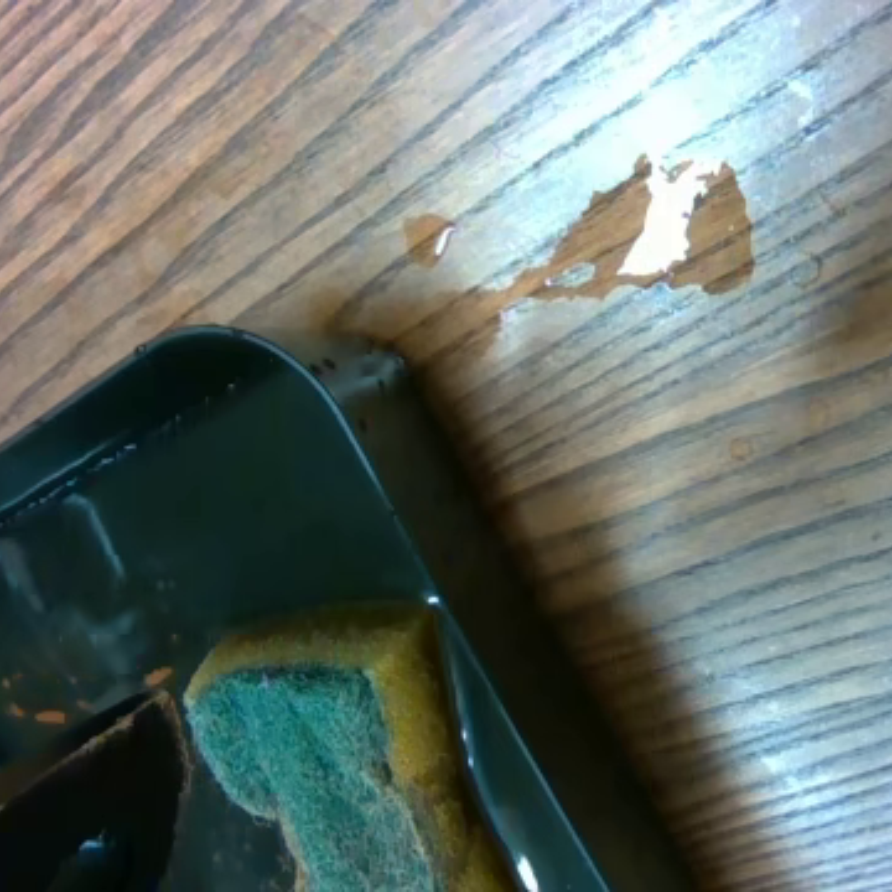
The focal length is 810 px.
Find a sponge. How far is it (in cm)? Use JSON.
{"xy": [315, 697], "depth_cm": 15.8}
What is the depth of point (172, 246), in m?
0.174
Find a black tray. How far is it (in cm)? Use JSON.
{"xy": [234, 491], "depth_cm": 18.2}
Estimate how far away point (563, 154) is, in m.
0.149
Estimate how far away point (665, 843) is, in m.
0.180
